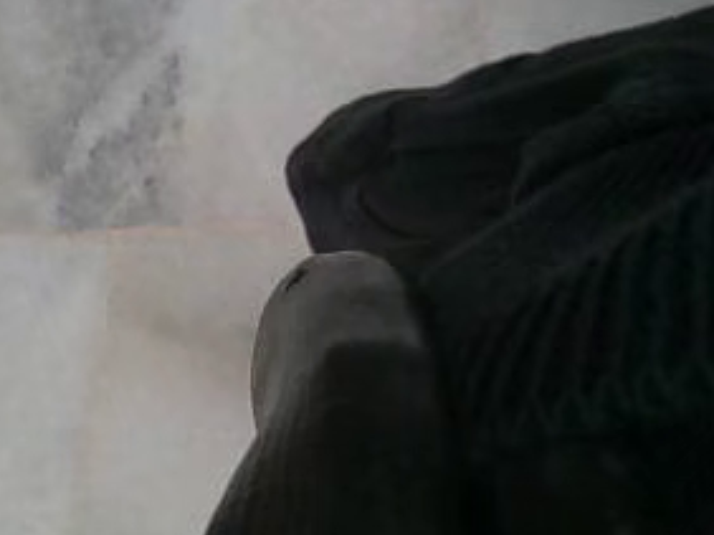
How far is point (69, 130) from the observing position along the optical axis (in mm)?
667

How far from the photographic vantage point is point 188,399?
26.62 inches

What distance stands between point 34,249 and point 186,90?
0.144 metres

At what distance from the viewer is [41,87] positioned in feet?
2.185

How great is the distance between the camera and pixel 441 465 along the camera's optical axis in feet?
0.203

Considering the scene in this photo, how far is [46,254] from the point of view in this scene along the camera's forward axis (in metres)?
0.670

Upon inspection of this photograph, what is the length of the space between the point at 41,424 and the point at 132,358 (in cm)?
7.3

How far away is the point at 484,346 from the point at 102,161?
2.060ft

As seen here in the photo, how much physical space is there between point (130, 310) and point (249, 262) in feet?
0.275

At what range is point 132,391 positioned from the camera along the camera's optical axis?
675 mm

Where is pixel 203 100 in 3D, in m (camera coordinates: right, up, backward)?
(-0.100, 0.109, -0.667)

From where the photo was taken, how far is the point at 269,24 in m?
0.668

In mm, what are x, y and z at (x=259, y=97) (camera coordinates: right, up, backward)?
(-63, 111, -668)

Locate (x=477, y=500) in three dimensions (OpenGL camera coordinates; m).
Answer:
(0.007, -0.014, -0.063)

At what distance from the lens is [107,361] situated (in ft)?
2.209

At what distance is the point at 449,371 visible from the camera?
0.068 m
